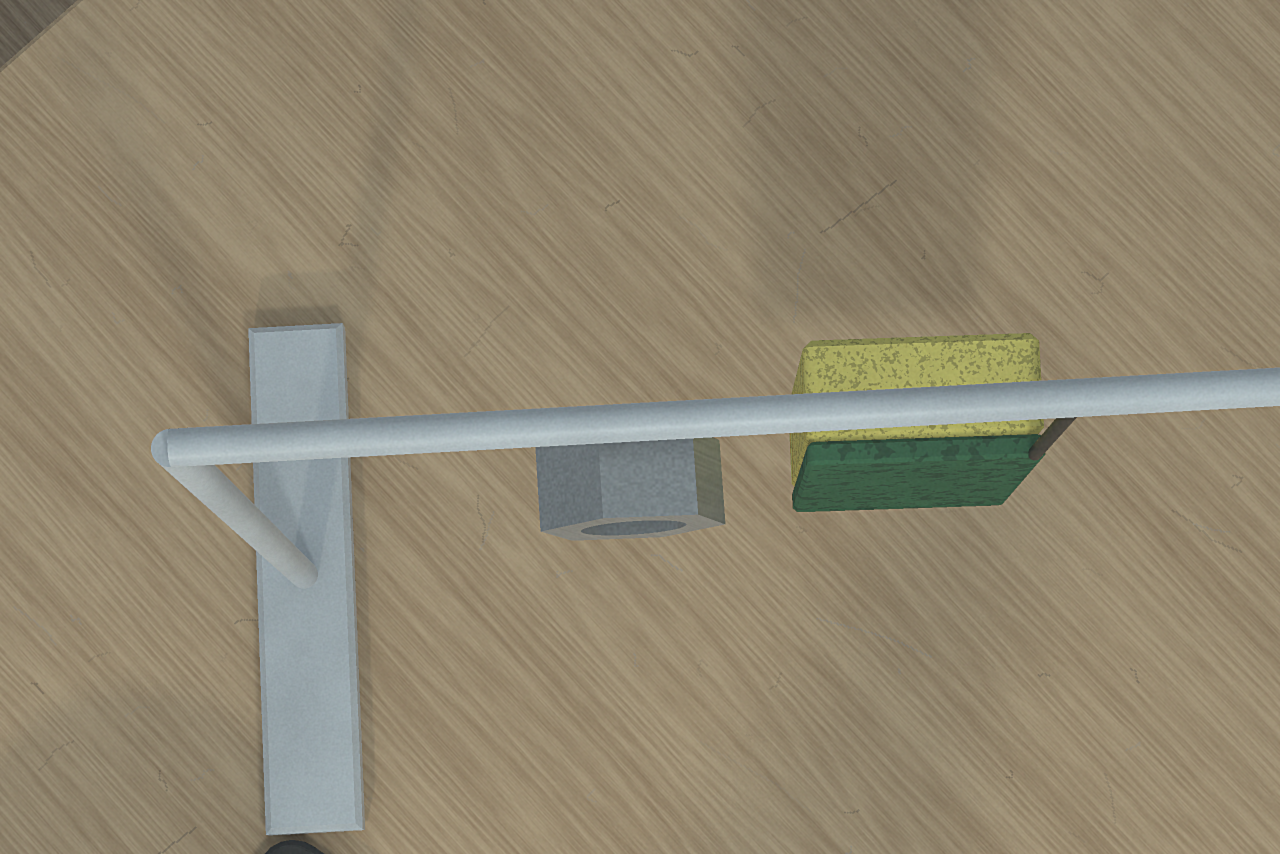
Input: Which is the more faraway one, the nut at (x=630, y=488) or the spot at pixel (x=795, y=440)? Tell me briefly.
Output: Looks like the spot at pixel (x=795, y=440).
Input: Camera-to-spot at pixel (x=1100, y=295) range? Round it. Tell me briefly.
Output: 93cm, roughly.
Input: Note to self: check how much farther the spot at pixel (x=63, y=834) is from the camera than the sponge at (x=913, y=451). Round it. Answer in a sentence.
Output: I'd say 17cm.
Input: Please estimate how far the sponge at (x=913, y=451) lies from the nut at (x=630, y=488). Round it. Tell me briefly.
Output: roughly 10cm
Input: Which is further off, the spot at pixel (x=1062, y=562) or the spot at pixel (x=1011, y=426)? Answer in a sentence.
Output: The spot at pixel (x=1062, y=562) is more distant.
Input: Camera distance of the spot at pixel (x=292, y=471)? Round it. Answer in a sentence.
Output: That's 91cm.
